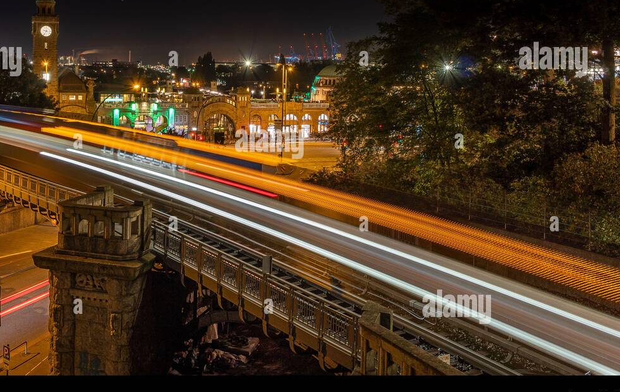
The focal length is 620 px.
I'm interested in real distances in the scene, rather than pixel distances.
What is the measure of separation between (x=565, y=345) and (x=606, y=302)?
265 cm

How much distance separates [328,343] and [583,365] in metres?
4.27

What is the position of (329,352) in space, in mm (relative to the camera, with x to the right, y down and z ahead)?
(354, 2923, 11858)

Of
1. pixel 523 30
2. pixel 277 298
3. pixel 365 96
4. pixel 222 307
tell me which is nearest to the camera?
pixel 277 298

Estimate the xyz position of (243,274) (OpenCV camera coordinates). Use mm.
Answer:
(-1496, 1768, 14027)

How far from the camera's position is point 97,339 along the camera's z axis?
15.2m

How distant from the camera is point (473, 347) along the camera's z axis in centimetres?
1035

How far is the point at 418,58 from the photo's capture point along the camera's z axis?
25993mm

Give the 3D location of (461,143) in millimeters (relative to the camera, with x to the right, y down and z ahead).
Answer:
(5733, -1988, 24055)

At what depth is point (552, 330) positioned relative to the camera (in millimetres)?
11095

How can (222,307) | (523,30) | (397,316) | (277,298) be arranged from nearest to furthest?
(397,316) < (277,298) < (222,307) < (523,30)

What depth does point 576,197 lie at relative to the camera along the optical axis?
1727 cm

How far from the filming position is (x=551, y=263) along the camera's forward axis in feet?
48.2

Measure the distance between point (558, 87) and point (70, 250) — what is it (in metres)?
16.1

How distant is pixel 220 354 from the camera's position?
796 inches

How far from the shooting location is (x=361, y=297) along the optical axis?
40.4 ft

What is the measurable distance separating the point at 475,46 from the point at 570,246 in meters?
8.30

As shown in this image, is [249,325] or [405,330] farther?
[249,325]

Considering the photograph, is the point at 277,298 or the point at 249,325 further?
the point at 249,325

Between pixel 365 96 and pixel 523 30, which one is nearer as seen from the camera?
pixel 523 30

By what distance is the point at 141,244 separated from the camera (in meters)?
15.4

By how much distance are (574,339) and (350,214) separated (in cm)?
893

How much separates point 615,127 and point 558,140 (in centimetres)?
227
